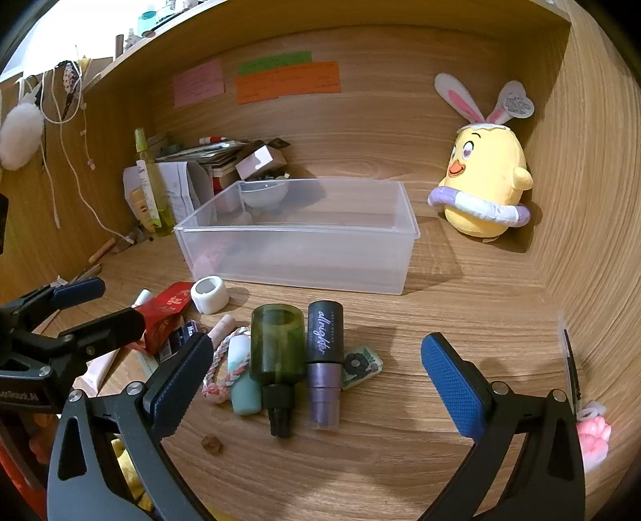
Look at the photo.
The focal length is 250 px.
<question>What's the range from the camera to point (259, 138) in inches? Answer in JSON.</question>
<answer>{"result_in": 17.7}</answer>
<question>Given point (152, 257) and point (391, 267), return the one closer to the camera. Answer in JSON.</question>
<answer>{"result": "point (391, 267)"}</answer>
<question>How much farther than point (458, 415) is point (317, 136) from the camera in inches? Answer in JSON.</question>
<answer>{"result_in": 14.0}</answer>
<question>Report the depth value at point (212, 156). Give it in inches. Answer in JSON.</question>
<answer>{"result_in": 14.2}</answer>
